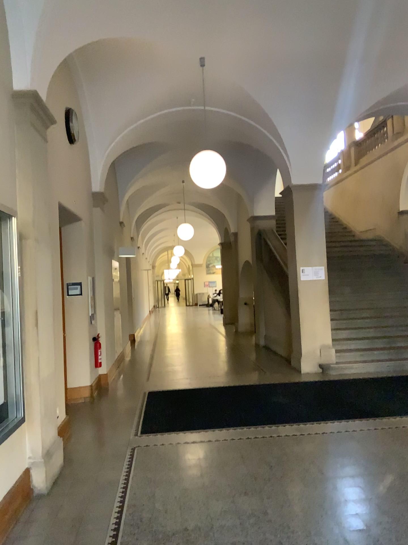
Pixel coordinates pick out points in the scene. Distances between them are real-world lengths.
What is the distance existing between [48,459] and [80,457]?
0.50m

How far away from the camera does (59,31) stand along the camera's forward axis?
413 cm

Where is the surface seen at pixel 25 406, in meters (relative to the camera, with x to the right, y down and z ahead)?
(-1.29, 1.02, 3.30)

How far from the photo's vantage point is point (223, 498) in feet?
11.1

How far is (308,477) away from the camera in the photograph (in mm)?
3674

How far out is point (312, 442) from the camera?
4426 millimetres

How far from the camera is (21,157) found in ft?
12.1

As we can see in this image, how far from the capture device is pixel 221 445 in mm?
4492

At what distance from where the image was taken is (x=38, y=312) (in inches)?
147

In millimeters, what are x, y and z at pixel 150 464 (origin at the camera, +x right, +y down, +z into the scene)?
(-467, 1765, 4055)

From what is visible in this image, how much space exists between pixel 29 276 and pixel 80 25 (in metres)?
2.50

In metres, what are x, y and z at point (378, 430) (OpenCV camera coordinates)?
(1.82, 1.69, 4.70)

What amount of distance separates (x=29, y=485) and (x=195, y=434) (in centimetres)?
181

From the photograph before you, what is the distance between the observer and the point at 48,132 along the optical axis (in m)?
4.18

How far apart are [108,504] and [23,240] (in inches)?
82.5

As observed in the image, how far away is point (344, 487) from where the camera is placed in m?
3.46
